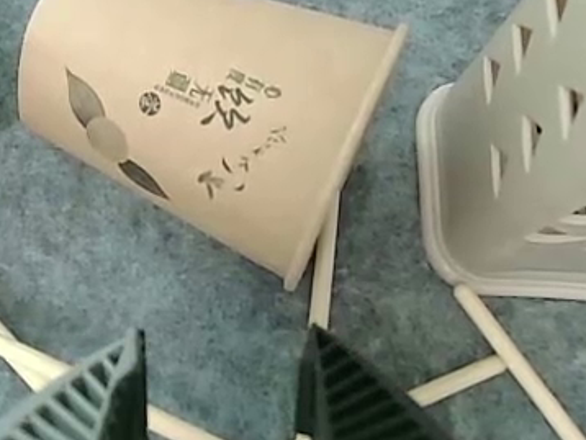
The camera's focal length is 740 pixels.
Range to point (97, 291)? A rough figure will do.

About 206 millimeters.

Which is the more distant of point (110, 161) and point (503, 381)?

I think point (503, 381).

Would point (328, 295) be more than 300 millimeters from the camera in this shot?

No.

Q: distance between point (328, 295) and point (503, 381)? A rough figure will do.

They're about 57 millimeters apart.

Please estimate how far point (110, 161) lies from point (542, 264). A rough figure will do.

The distance is about 120 millimeters.

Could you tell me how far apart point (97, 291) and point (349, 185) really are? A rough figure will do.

About 83 millimeters.

